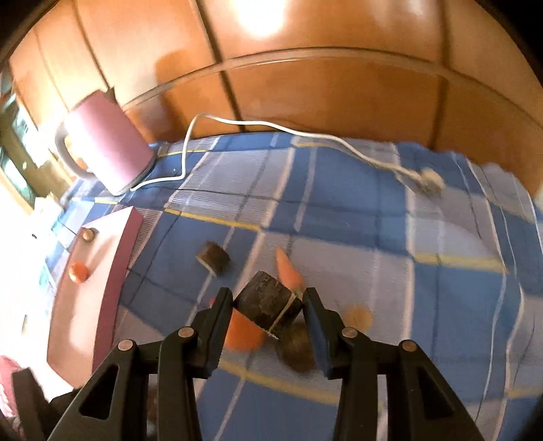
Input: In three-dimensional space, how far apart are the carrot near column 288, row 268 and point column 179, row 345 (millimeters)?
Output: 143 mm
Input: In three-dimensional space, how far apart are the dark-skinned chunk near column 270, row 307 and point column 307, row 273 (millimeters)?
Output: 110 mm
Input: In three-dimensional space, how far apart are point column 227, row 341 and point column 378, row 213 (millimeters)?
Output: 206 mm
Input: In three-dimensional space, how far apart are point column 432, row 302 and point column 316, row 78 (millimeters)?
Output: 352 mm
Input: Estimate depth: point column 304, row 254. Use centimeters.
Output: 21.6 cm
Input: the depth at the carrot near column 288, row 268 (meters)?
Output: 0.197 m
